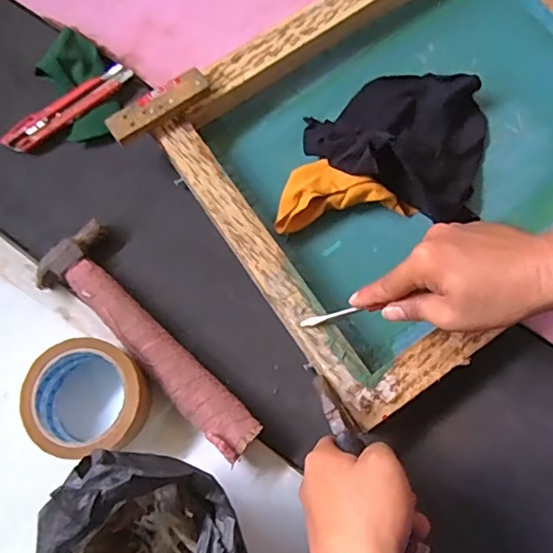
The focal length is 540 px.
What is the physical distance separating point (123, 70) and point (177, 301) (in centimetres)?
25.3

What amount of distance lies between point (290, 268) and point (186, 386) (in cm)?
13.9

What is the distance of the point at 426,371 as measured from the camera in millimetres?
469

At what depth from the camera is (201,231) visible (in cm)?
54.6

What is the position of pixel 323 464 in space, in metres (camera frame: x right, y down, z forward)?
(0.034, 0.135, 0.391)

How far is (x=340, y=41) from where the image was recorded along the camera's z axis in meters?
0.605

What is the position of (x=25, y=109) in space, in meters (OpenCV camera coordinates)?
(-0.266, -0.177, 0.577)

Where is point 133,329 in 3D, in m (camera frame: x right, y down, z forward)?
(-0.128, 0.047, 0.489)

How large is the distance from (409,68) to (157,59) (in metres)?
0.275

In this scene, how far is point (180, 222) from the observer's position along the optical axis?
54.5 centimetres

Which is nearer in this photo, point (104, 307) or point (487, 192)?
point (104, 307)

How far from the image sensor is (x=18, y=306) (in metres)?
0.525

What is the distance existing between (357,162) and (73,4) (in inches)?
14.80

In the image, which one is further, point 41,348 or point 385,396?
point 41,348

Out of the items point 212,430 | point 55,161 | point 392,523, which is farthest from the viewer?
point 55,161

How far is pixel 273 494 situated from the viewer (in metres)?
0.480

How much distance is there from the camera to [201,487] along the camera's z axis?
38.1 centimetres

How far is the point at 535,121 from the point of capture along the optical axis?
562 mm

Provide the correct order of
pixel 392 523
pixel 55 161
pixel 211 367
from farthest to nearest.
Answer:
pixel 55 161 → pixel 211 367 → pixel 392 523

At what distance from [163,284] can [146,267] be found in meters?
0.024

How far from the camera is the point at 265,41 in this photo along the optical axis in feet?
1.831

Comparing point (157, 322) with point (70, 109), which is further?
point (70, 109)

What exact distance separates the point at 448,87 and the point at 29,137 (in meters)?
0.432
